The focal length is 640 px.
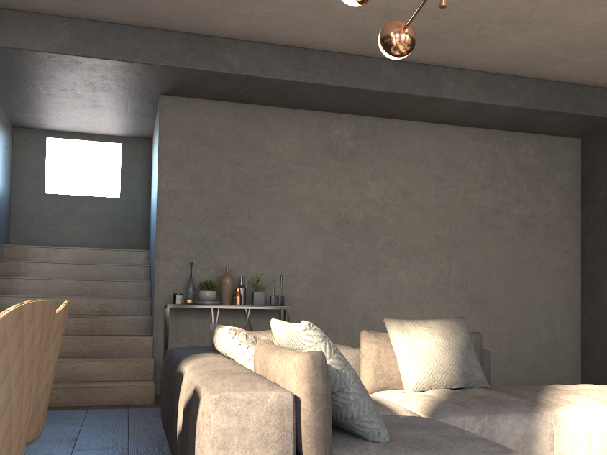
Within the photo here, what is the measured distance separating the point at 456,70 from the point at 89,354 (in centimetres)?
421

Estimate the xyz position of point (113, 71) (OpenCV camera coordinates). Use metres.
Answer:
(-1.58, -1.29, 5.43)

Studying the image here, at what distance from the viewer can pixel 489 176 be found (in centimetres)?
684

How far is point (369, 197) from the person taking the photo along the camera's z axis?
21.1 feet

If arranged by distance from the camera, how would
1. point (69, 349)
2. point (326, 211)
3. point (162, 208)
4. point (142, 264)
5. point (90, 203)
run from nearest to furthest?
1. point (69, 349)
2. point (162, 208)
3. point (326, 211)
4. point (142, 264)
5. point (90, 203)

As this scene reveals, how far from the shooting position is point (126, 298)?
6207 millimetres

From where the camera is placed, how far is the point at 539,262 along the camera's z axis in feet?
22.6

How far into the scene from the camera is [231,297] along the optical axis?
578 cm

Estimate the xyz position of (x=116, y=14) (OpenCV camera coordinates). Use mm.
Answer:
(-1441, -1641, 5065)

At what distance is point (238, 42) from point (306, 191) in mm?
1550

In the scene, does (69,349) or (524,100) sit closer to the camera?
(69,349)

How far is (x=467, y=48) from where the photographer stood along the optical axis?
558 centimetres

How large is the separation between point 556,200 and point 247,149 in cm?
346

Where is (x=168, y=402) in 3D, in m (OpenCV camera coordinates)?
(-0.66, 0.85, 3.03)

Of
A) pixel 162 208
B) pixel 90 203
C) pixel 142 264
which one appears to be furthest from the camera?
pixel 90 203

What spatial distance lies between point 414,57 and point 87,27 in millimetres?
2770

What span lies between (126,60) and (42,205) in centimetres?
271

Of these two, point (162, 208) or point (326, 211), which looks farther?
point (326, 211)

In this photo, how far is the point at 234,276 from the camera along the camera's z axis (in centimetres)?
599

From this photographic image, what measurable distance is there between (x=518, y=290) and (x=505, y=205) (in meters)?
0.92

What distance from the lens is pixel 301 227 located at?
6219mm

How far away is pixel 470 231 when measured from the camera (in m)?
6.71

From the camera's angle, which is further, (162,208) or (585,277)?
(585,277)
